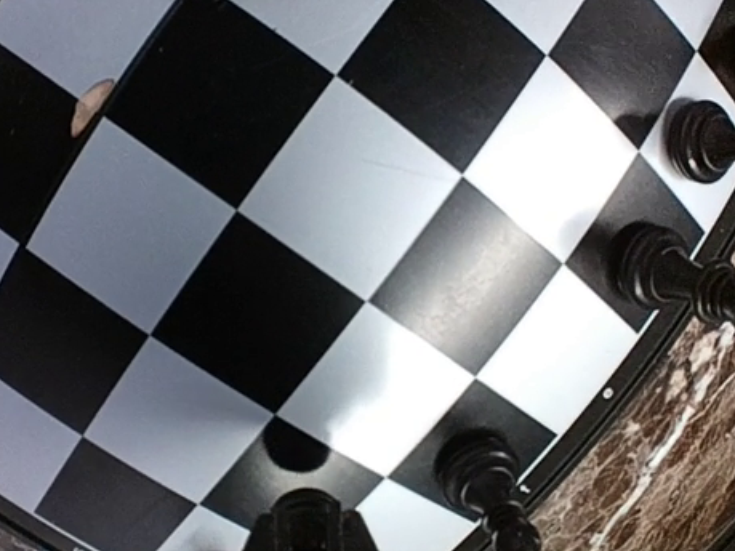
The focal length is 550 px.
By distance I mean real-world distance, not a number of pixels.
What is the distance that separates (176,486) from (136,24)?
0.328 feet

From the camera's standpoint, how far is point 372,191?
0.344 ft

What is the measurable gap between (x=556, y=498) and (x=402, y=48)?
0.140m

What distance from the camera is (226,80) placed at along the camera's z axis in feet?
0.309

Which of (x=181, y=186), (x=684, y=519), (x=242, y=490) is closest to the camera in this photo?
(x=181, y=186)

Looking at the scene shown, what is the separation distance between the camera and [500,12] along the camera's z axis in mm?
100

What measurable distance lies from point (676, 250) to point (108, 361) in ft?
0.412

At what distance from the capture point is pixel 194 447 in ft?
0.374

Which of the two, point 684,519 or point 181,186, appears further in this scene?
point 684,519

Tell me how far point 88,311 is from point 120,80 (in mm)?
47

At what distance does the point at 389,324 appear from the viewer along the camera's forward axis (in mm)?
113

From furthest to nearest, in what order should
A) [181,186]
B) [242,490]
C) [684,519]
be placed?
[684,519], [242,490], [181,186]

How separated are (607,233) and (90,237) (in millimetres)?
110

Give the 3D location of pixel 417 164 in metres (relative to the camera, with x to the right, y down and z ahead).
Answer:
(0.010, -0.021, 0.105)

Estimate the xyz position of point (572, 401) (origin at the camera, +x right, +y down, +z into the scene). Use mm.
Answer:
(51, 31, 128)

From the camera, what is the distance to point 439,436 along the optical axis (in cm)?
12.3

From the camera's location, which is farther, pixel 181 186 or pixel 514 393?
pixel 514 393

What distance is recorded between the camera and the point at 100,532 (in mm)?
117

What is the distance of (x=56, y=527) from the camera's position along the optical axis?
4.52 inches

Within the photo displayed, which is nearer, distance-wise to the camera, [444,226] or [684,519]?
[444,226]

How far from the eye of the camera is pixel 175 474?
0.115 meters

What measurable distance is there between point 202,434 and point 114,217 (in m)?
0.051

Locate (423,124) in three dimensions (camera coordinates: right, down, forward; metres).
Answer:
(0.011, -0.029, 0.103)
